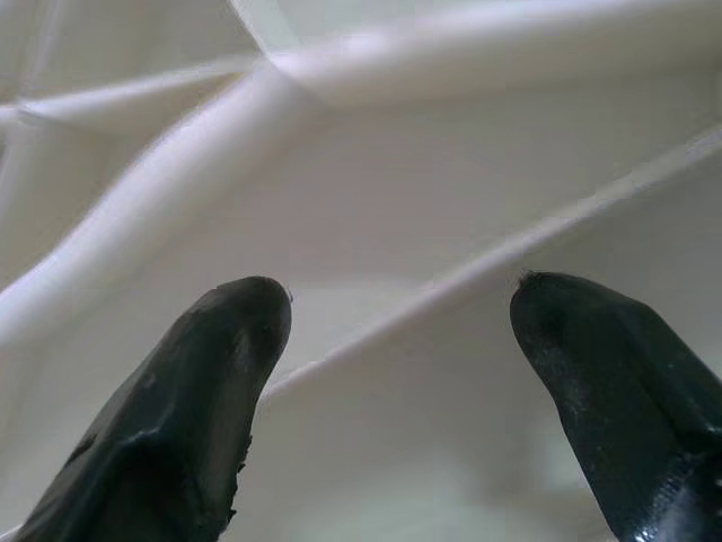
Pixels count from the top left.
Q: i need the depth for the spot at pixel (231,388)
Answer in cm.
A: 6.9 centimeters.
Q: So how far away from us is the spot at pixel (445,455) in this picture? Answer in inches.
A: 4.7 inches.
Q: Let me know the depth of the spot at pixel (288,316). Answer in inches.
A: 4.1 inches.
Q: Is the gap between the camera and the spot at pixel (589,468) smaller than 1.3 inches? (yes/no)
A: No.
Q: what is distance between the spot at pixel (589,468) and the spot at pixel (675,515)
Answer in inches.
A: 0.7 inches.
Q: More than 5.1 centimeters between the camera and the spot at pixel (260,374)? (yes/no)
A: Yes.
